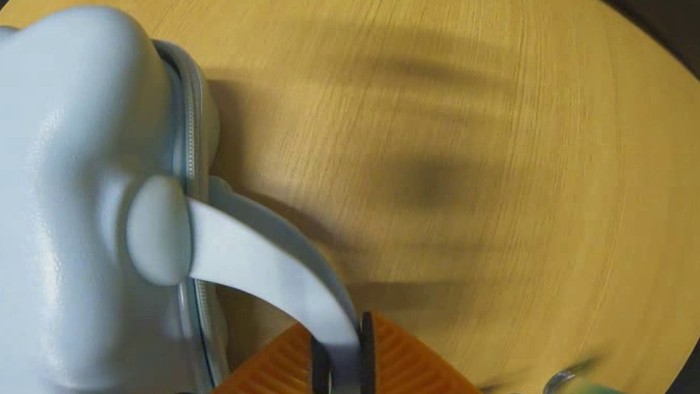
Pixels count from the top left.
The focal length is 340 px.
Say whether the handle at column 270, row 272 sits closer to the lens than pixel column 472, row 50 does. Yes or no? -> Yes.
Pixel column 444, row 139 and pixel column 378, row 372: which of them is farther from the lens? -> Pixel column 444, row 139.
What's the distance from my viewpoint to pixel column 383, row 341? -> 10.9 cm.
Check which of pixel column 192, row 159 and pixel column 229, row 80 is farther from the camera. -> Pixel column 229, row 80.
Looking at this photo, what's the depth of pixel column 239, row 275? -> 9.5 cm.
